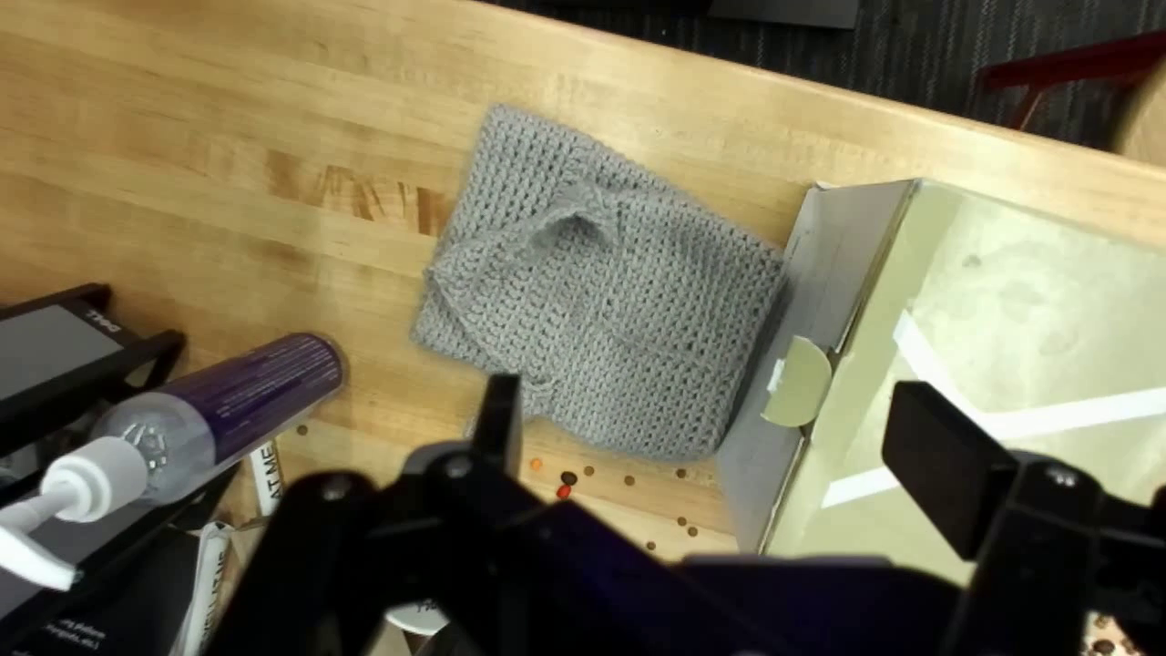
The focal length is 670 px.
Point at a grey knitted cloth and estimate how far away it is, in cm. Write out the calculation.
Location: (592, 292)
Edges: (446, 228), (750, 359)
Span in the image = √((750 - 446)² + (359 - 228)²) = 331 px
Physical span ≈ 18.3 cm
Distance from the camera = focal length × physical span / span in the image = 670 × 18.3 / 331 = 37.0 cm
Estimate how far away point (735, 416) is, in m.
0.373
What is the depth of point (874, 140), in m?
0.354
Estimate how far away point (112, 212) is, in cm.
41.8
